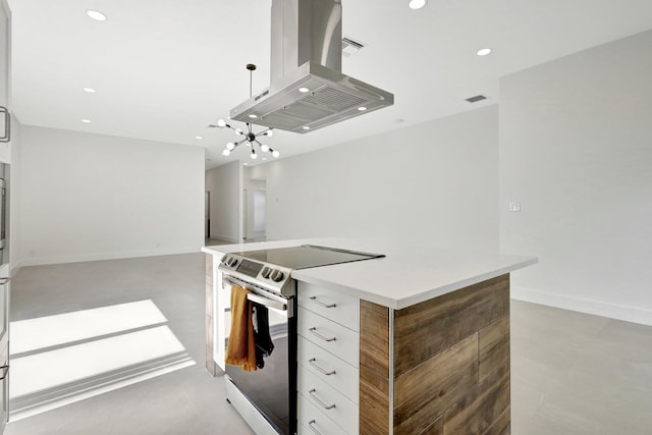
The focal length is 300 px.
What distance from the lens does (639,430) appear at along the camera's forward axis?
5.34 feet

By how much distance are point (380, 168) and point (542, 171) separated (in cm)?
356

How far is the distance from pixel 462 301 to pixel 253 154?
13.3ft

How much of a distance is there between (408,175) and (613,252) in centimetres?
361

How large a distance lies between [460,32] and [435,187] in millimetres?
3218

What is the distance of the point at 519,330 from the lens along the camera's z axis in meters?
2.92

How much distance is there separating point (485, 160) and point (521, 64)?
1713 mm

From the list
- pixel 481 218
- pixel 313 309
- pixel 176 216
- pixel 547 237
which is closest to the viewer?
pixel 313 309

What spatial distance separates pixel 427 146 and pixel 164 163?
6.58 metres

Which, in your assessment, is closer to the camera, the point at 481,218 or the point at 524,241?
the point at 524,241

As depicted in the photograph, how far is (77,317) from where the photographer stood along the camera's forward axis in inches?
129

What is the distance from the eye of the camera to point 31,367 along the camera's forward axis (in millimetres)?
2279

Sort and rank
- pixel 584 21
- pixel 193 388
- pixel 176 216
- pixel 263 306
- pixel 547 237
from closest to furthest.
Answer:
pixel 263 306 < pixel 193 388 < pixel 584 21 < pixel 547 237 < pixel 176 216

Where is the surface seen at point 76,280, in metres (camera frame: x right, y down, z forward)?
(-4.13, 1.05, 5.01)

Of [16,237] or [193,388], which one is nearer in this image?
[193,388]

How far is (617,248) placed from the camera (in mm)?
3180

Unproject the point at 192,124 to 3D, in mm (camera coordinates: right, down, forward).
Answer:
(-2754, -1905, 6207)

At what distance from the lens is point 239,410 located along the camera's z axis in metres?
1.74

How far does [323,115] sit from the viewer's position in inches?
86.0

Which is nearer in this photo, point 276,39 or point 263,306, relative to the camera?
point 263,306

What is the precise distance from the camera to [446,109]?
205 inches

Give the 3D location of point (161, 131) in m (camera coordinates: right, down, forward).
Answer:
(-3.73, -1.94, 6.84)

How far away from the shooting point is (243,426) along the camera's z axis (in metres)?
1.66
